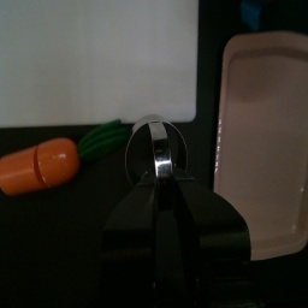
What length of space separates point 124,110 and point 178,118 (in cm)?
6.3

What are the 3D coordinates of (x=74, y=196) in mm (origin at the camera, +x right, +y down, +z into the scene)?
(-98, 40, 230)

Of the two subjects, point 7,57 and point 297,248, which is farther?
point 297,248

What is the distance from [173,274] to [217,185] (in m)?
0.113

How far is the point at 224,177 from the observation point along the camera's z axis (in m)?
0.244

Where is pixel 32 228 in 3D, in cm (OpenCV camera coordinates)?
(-15.0, 6.9, 22.8)

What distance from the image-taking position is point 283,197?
10.17 inches

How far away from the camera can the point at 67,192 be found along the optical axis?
229mm

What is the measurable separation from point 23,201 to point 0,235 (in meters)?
0.042

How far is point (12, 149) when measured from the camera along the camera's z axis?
0.696ft

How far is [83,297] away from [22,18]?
258 mm

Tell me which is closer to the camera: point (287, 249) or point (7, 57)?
point (7, 57)

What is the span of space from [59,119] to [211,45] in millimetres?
184

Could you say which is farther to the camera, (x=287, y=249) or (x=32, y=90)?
(x=287, y=249)

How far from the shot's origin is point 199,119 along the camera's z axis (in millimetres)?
228

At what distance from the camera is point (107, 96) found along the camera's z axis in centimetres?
21.1

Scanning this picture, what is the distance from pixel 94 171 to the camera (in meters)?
0.229

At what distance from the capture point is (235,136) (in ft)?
0.778

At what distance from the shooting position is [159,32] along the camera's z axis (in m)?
0.207

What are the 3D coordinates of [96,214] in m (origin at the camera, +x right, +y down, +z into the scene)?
(-0.073, 0.058, 0.237)

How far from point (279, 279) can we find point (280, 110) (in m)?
0.190
